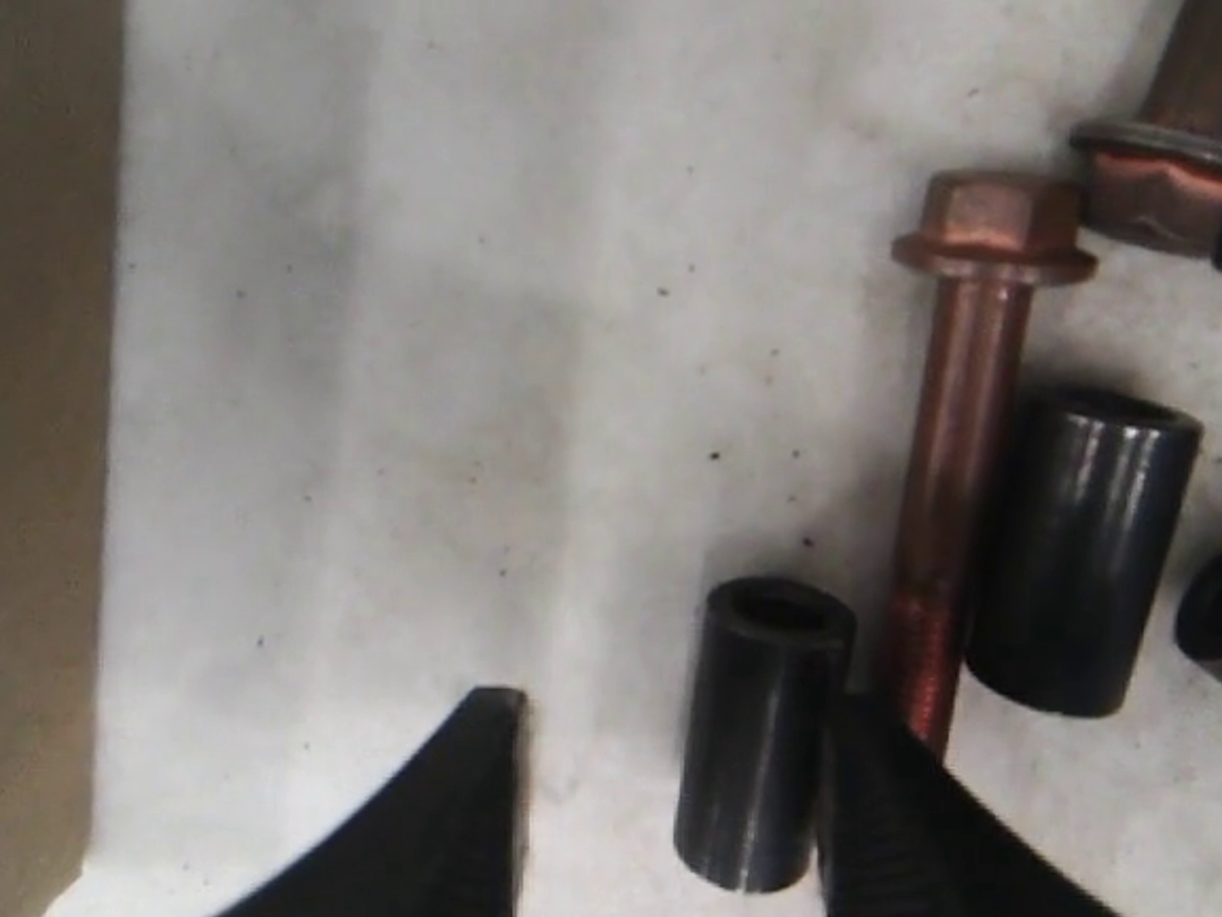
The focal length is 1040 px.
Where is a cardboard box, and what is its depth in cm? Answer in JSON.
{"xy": [39, 424], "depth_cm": 11.9}
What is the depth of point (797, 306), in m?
0.122
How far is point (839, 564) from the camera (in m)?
0.131
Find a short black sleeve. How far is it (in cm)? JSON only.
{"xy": [763, 731], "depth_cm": 12.2}
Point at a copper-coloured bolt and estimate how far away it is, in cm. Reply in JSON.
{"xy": [975, 424], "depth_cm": 11.2}
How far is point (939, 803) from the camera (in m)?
0.089
